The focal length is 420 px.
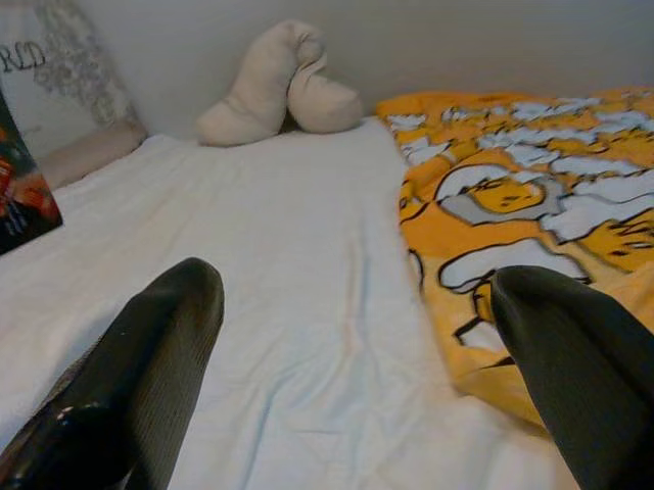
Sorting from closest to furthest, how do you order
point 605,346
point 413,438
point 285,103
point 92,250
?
1. point 605,346
2. point 413,438
3. point 92,250
4. point 285,103

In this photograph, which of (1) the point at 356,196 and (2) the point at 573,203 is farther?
(1) the point at 356,196

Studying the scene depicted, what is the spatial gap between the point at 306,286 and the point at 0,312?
36.1cm

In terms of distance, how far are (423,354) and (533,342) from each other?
0.875ft

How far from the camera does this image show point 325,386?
1.070 feet

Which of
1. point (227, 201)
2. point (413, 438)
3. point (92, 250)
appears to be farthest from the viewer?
point (227, 201)

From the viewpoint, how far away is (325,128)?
1.072 meters

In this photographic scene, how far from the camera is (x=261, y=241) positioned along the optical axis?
57.7 centimetres

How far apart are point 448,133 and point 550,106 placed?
1.148 ft

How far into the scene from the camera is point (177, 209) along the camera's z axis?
729 millimetres

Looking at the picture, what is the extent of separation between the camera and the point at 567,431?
0.076 metres

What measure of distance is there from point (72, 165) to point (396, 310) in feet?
3.048

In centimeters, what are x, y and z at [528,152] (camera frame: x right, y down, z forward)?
(35.0, -16.2, 72.6)

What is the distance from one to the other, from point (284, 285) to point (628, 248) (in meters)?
0.358

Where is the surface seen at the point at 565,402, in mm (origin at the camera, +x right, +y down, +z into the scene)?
(43, 29, 76)

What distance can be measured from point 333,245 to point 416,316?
183 millimetres

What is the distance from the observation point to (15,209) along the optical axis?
32.5 cm

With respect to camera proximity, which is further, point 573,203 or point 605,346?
point 573,203

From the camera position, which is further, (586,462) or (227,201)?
(227,201)

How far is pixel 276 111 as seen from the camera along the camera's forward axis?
43.47 inches

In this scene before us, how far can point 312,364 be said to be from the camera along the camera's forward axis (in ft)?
1.143

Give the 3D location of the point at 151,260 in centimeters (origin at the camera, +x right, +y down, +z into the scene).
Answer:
(-24.2, 2.2, 56.8)

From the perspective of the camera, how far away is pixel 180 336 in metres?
0.074
